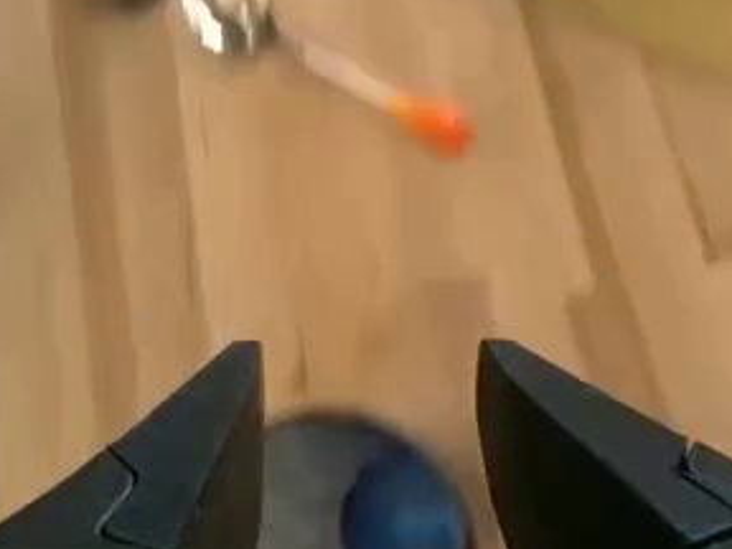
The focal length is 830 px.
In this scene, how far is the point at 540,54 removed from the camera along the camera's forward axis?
37.3cm

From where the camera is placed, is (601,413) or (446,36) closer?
(601,413)

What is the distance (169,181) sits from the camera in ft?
1.39

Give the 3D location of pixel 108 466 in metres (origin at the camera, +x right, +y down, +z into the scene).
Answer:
(-0.022, 0.016, 0.070)

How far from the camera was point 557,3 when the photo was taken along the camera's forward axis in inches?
14.76

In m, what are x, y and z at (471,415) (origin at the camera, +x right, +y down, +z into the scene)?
(0.044, 0.059, 0.352)

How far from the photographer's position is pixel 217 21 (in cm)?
43.0

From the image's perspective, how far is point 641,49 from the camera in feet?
1.18

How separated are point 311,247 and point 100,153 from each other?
0.14 metres

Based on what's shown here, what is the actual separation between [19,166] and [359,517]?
27.6cm

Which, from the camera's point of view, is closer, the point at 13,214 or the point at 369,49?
the point at 369,49

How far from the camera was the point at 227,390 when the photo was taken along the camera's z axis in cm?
8.8

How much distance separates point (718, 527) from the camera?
6.4 centimetres

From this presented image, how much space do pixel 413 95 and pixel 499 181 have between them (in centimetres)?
6.0

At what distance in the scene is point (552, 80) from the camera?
369 mm

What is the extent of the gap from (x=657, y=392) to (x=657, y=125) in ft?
0.36

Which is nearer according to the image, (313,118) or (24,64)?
(313,118)
